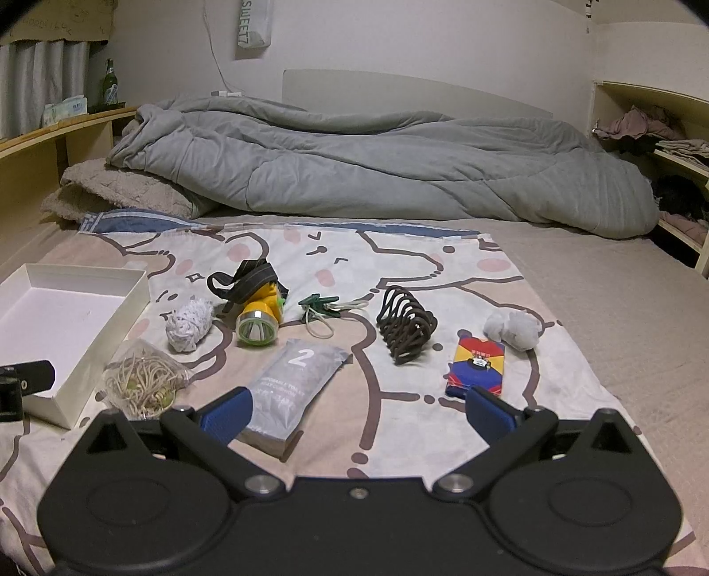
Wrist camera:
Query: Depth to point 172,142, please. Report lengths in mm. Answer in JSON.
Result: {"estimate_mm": 660}
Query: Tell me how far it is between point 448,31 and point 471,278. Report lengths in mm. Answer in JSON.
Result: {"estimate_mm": 1139}
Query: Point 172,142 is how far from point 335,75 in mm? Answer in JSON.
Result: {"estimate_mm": 724}
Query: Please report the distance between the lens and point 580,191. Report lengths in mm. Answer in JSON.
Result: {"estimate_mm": 837}
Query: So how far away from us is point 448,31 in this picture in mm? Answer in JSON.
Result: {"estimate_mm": 945}
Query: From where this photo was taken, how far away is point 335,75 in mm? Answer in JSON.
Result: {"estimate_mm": 1047}
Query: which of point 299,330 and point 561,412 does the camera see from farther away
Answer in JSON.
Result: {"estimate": "point 299,330"}
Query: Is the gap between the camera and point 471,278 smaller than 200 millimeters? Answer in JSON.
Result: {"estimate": false}
